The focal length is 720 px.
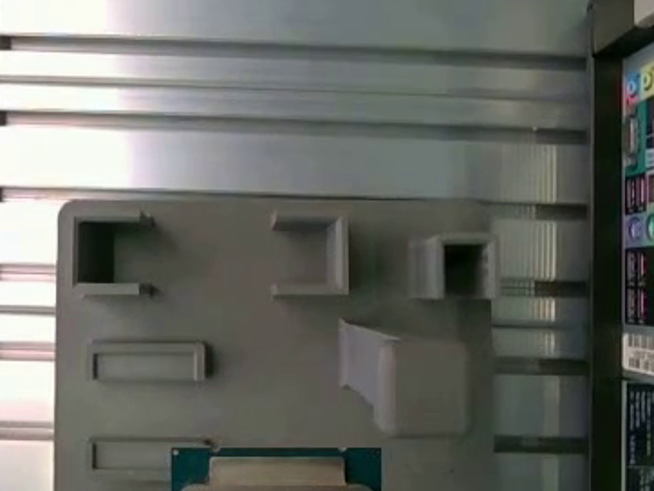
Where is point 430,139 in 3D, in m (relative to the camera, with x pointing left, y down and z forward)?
(-0.053, -0.055, 0.378)

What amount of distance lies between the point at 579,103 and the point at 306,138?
0.14 meters

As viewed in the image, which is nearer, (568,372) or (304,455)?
(304,455)

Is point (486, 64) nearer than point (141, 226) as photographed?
No

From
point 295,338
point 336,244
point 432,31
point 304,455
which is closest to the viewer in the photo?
point 304,455

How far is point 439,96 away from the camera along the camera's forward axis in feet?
1.24

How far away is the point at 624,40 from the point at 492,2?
0.07m

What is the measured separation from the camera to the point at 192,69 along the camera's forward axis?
0.36 m

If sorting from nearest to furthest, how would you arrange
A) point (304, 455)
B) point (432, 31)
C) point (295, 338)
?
point (304, 455), point (295, 338), point (432, 31)

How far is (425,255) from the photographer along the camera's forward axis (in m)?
0.34

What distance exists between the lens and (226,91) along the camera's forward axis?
366 mm

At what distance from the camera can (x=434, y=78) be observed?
37.9 cm

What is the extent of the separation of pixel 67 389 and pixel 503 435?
0.22m

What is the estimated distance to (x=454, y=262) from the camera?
1.177 feet

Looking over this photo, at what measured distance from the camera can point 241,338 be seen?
1.160 ft

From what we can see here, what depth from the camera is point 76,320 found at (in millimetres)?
344

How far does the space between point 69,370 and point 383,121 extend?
20.3 centimetres

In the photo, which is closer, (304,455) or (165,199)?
(304,455)

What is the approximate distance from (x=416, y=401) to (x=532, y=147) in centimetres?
20.5

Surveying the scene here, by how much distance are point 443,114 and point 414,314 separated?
4.13 inches

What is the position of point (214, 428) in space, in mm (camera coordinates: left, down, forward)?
(56, 90, 349)

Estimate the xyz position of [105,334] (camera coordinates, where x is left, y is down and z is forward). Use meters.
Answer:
(0.110, 0.044, 0.345)

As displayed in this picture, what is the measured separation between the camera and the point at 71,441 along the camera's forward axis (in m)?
0.34
